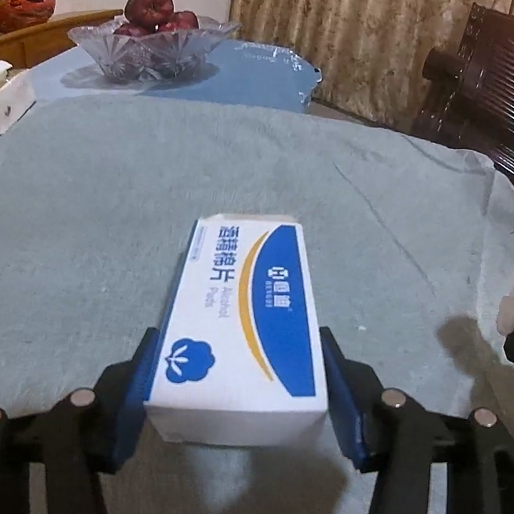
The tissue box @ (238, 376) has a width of 5.3 cm.
